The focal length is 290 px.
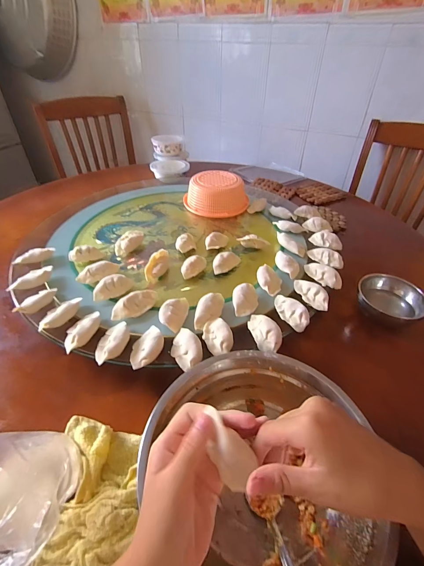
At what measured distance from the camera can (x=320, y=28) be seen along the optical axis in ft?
3.331

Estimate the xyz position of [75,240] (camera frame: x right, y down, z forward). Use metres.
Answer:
(-0.299, -0.093, 0.628)

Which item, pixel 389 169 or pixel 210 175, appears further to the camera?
pixel 389 169

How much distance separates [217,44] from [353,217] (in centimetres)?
94.8

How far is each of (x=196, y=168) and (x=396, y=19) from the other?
787 millimetres

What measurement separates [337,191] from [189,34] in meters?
0.928

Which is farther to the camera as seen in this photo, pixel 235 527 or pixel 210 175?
pixel 210 175

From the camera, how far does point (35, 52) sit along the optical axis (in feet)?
4.509

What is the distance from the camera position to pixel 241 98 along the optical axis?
1.256 m

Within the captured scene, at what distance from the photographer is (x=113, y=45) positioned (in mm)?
1341

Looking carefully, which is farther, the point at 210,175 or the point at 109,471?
the point at 210,175

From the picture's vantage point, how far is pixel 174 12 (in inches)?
45.95

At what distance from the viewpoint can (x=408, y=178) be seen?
109.6 centimetres

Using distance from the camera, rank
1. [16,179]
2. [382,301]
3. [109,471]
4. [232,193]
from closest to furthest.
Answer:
1. [109,471]
2. [382,301]
3. [232,193]
4. [16,179]

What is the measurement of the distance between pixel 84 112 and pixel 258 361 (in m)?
1.481

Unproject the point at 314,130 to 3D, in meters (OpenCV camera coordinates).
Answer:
(0.429, -0.641, 1.200)

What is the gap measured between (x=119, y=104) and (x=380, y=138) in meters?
1.156

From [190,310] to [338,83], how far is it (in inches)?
44.54

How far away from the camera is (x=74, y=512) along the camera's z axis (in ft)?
0.952

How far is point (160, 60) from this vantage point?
1.310 meters

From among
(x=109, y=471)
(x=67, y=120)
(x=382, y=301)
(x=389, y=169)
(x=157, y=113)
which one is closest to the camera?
(x=109, y=471)

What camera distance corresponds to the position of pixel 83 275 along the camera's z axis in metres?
0.510

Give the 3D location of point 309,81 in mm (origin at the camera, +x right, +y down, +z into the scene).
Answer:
(382, -788, 1118)
